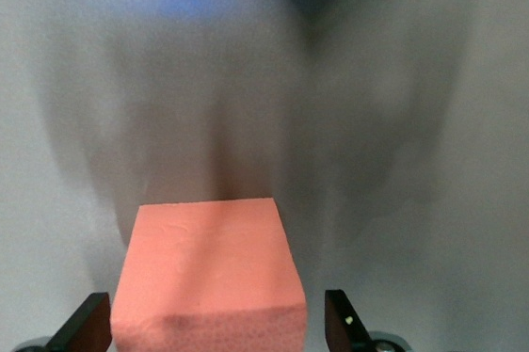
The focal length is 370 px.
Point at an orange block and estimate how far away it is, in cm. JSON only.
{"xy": [208, 312], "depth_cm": 10.4}
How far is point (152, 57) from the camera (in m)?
0.131
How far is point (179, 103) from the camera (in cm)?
13.9
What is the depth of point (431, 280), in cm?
18.9
